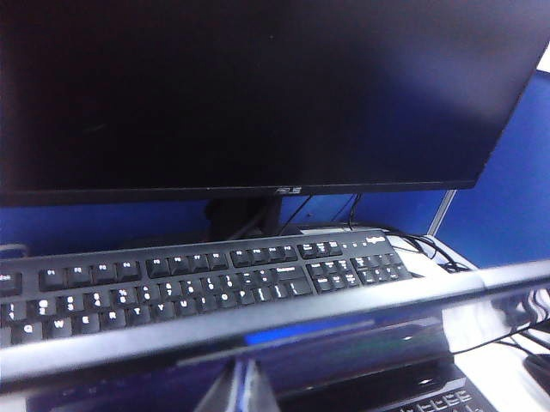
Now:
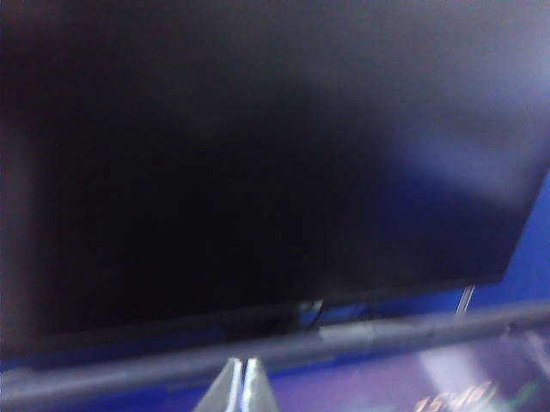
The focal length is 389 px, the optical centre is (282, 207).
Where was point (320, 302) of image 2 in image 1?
[298, 188]
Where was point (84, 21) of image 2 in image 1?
out of view
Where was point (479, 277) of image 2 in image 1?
[453, 179]
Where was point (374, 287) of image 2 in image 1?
[352, 179]
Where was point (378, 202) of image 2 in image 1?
[361, 88]
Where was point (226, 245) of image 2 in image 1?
[208, 116]
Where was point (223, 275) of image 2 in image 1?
[206, 147]
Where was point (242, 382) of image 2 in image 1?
on the gripper
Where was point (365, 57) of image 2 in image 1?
out of view
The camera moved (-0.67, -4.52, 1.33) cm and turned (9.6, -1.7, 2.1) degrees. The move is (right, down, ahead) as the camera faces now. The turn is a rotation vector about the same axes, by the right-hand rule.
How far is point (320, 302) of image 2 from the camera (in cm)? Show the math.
Match in image 1: (298, 188)
Lens distortion: small
Without the rotation = (298, 188) rotated by (-9.6, 1.7, -2.1) degrees = (310, 253)
Disparity in y = 253 - 302 = -49 px
Pixels from centre = 253 - 207 = 46 px
Depth = (focal length * move down - pixels from centre * move ahead) / disparity = (389 * (-4.52) - 46 * 1.33) / (-49) = (-1758.28 - 61.18) / (-49) = -1819.46 / (-49) = 37.1 cm
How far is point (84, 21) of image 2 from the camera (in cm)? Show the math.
Match in image 1: out of view, so can't triangulate
Estimated depth: about 20.0 cm
